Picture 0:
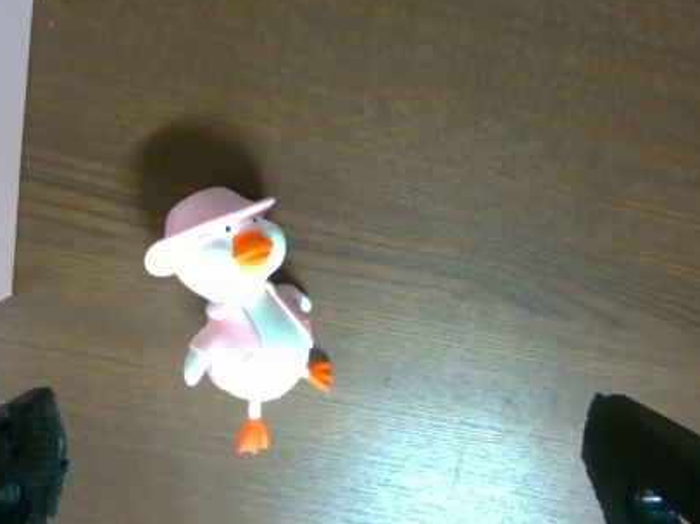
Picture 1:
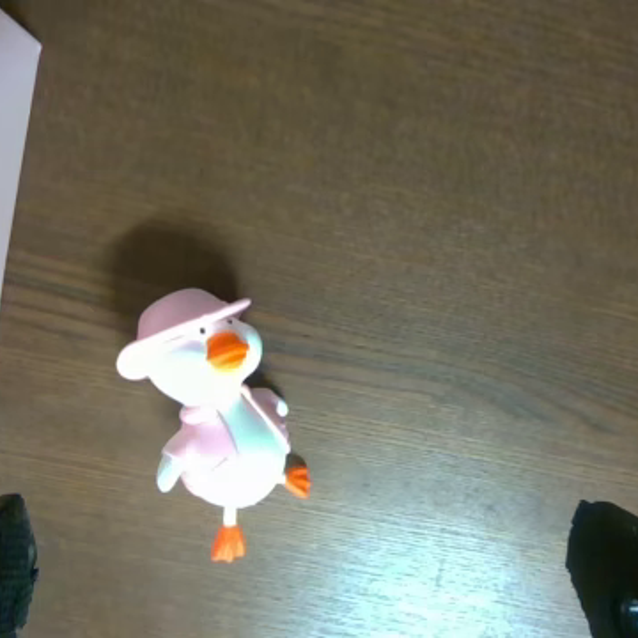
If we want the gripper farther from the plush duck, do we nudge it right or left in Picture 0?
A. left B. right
B. right

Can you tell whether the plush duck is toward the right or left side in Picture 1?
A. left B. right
A. left

